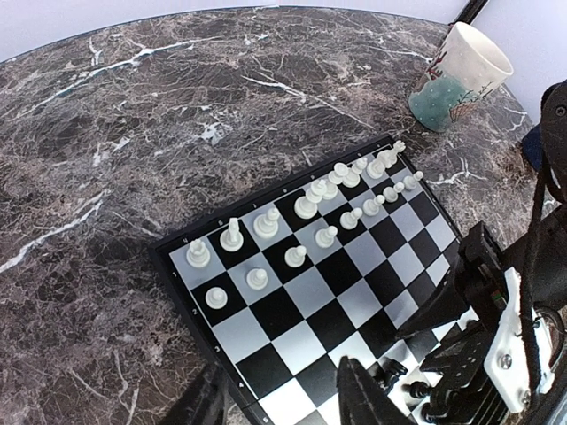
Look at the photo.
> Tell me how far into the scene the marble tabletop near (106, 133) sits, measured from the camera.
That's 27 centimetres.
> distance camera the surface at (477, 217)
Roughly 33 centimetres from the viewpoint.
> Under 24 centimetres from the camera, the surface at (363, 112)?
no
